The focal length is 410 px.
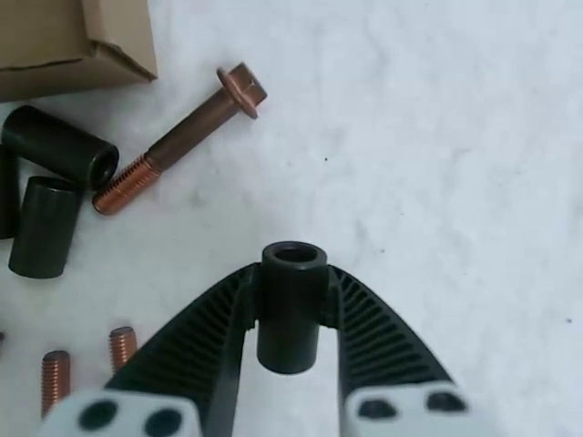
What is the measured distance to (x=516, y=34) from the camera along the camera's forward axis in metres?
0.145

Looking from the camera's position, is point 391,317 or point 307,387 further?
point 307,387

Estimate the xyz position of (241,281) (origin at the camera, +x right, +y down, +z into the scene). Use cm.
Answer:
(-1.7, 1.8, 11.9)

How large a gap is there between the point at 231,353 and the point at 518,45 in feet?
0.462

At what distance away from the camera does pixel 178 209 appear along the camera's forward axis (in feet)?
0.514

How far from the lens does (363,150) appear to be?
15.2cm

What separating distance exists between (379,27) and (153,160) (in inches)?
3.69

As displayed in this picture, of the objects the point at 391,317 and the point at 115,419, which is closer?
the point at 115,419

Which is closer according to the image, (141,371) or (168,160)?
(141,371)

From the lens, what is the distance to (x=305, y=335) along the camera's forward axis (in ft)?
0.401

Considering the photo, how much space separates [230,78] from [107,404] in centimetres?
10.4

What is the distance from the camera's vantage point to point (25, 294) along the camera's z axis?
16.1 centimetres

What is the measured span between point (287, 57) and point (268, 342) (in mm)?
100

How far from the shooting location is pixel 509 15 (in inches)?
5.71

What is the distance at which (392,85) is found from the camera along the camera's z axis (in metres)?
0.149

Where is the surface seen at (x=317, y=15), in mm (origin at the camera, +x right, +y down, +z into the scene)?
(6, -73, 148)

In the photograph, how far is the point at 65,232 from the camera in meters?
0.148

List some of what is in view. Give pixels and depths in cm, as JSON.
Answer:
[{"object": "black sleeve", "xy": [289, 315], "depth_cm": 11.9}]
